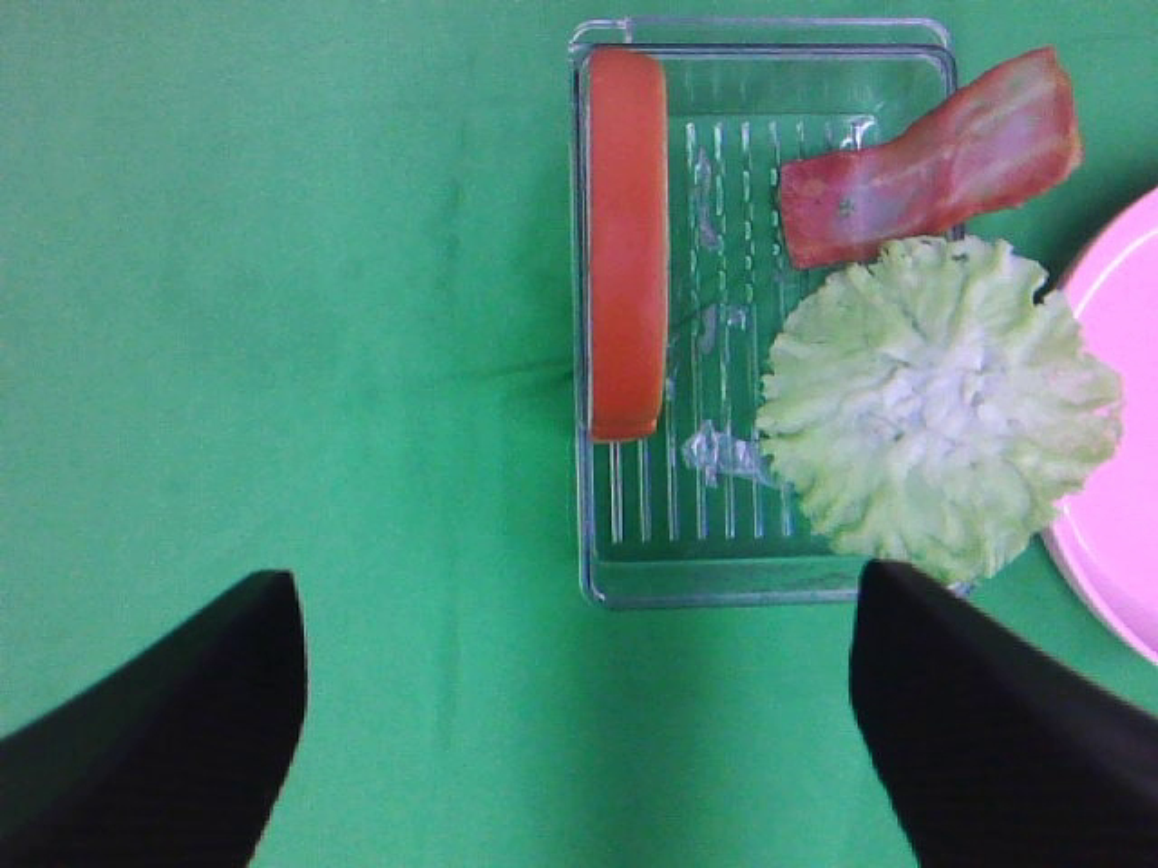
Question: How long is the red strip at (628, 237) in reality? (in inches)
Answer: Roughly 4.0 inches.

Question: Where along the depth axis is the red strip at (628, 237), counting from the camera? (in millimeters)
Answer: Roughly 226 millimeters.

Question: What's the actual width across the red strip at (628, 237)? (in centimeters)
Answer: Roughly 2.0 centimeters.

